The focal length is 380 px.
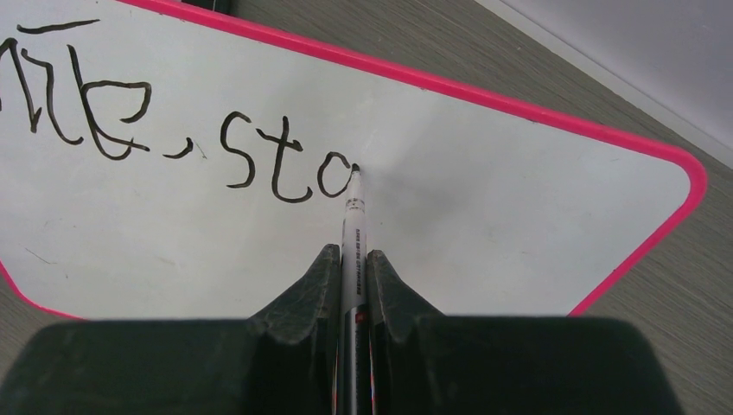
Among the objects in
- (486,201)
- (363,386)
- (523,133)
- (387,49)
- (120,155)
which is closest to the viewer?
(363,386)

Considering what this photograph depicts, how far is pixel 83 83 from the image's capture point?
185 millimetres

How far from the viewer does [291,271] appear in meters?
0.246

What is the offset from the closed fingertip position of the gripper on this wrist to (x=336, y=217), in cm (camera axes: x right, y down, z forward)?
(-1.1, -1.5, 6.0)

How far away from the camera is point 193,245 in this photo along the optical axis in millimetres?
254

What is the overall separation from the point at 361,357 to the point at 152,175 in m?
0.180

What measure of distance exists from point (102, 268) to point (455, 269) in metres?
0.265

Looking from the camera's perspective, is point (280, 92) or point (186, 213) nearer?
point (280, 92)

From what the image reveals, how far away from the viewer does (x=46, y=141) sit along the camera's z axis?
21.3 cm

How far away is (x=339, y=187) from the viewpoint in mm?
197

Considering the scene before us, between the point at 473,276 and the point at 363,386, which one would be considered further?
the point at 473,276

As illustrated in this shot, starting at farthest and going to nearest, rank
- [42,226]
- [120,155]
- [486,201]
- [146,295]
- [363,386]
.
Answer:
[146,295]
[42,226]
[120,155]
[486,201]
[363,386]

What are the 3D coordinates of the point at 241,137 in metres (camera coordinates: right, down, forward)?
(-0.061, -0.038, 0.188)

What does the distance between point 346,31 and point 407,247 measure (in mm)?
307

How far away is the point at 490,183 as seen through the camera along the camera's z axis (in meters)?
0.183

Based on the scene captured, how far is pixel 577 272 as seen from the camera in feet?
0.685

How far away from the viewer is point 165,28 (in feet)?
0.524

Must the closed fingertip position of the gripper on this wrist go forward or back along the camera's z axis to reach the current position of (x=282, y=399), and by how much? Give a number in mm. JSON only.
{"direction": "back", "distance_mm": 94}

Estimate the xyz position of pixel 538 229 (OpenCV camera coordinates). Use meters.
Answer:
(0.092, 0.009, 0.195)

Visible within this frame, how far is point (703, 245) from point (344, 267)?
0.475 m

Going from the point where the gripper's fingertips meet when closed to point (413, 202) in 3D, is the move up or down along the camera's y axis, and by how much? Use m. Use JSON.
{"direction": "up", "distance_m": 0.023}

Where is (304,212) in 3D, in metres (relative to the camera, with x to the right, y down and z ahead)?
(-0.032, 0.000, 0.211)

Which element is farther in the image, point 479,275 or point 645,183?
point 479,275

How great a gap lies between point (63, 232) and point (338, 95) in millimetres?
232

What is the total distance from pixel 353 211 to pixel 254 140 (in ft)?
0.237

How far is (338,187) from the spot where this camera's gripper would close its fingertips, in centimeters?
5.8

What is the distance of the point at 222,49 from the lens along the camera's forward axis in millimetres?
162
